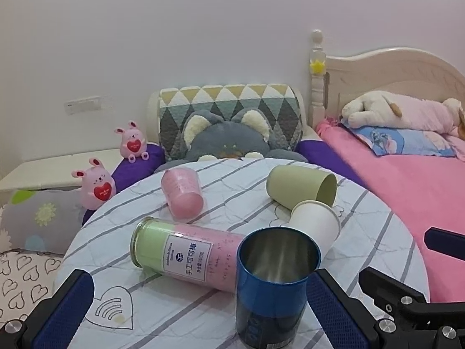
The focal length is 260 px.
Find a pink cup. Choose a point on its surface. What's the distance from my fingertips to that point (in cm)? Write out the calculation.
Where the fingertips would meet: at (198, 264), depth ≈ 13.1 cm
Pink cup: at (179, 183), depth ≈ 40.1 cm
Forward = object depth − fingertip depth = 40.1 − 13.1 = 27.0 cm
Right of the fingertips ≈ -2.9 cm
Down from the fingertips ≈ -5.6 cm
Total distance = √(forward² + right² + down²) = √(27.0² + (-2.9)² + (-5.6)²) = 27.7 cm
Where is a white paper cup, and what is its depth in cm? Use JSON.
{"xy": [316, 218], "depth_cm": 28.1}
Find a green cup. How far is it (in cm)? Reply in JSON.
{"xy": [290, 185], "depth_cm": 37.5}
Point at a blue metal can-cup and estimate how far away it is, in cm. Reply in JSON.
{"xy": [277, 260], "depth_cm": 21.5}
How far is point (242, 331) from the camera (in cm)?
21.4
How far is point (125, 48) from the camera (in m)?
1.11
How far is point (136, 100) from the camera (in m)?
1.27
